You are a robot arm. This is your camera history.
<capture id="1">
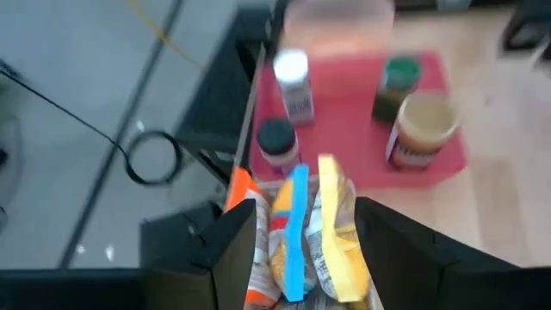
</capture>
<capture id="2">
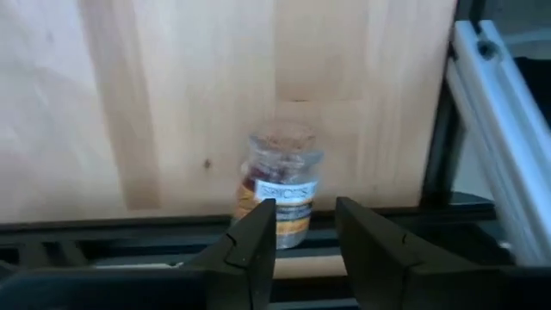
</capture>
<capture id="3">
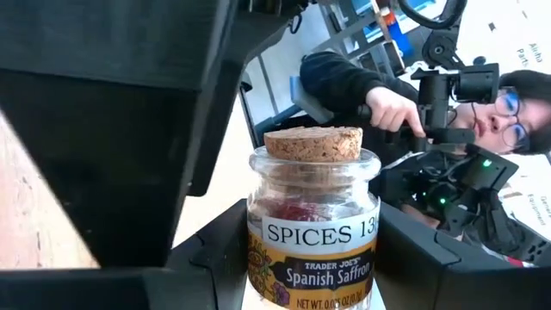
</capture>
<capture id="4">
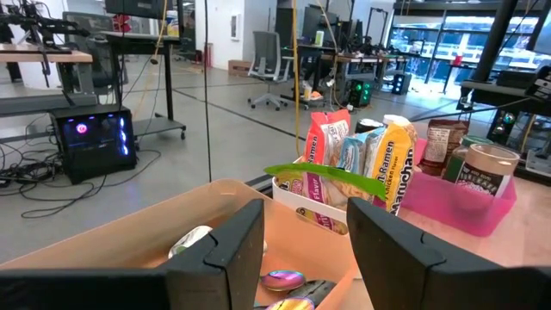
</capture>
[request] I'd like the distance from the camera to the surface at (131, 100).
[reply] 3.43 meters
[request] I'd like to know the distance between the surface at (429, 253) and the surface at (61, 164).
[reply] 2.53 meters
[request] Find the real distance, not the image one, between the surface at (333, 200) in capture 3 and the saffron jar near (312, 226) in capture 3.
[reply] 0.01 meters
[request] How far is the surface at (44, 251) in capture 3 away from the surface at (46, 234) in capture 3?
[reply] 0.01 meters
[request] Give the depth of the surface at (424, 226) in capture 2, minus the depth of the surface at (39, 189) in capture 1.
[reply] -1.39 meters
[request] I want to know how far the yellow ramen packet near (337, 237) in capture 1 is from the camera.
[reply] 0.22 meters
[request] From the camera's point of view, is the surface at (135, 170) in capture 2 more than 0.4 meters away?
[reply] No
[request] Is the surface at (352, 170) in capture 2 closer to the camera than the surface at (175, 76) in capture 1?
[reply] Yes
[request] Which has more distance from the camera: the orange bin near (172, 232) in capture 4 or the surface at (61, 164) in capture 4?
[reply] The surface at (61, 164) in capture 4
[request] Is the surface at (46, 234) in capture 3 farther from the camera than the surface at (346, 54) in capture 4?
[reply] No
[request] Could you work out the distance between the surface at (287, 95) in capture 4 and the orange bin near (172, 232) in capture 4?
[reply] 4.46 meters
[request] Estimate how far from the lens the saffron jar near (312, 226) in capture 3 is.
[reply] 0.07 meters
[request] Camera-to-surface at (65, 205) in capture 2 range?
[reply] 0.18 meters
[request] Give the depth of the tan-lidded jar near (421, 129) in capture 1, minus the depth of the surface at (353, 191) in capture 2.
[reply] 0.10 meters
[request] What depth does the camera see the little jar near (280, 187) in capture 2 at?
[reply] 0.13 meters
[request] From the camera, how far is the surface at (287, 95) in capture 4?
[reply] 4.61 meters
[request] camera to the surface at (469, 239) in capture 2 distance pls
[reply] 0.16 meters
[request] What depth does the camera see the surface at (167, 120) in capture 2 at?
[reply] 0.16 meters
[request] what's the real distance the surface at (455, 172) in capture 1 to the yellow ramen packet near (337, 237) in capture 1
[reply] 0.18 meters
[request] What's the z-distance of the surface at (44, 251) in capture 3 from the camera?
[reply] 0.17 meters
